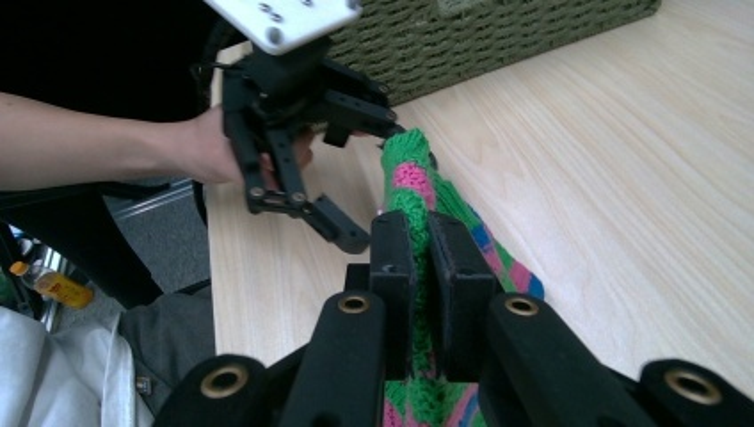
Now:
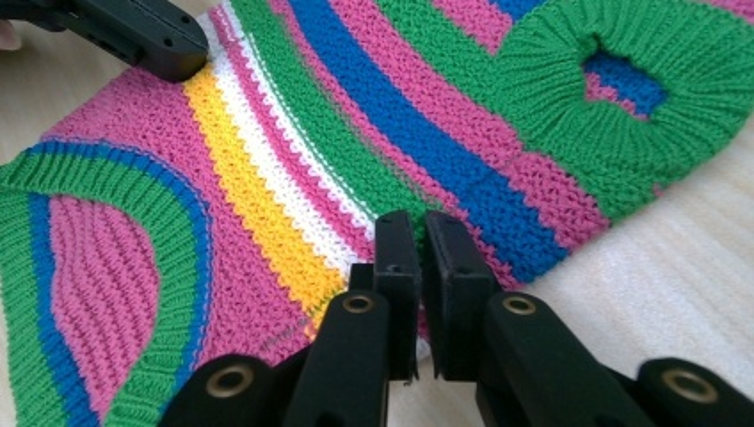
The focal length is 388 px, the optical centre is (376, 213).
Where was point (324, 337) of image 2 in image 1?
on the gripper
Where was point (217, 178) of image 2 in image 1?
hidden
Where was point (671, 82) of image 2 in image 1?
out of view
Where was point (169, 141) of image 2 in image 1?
hidden
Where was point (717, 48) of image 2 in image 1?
out of view
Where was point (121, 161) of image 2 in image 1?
hidden
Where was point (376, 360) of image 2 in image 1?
on the gripper
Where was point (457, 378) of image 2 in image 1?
on the gripper
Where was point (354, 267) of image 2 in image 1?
on the gripper
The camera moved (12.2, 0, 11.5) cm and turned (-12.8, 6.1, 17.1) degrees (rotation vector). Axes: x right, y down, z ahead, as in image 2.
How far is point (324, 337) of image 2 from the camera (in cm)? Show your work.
Same point in image 1: it moves with the camera, so can't triangulate
Depth ≈ 6.0 cm
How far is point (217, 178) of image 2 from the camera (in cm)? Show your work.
Same point in image 1: hidden, so can't triangulate
Depth ≈ 13.6 cm
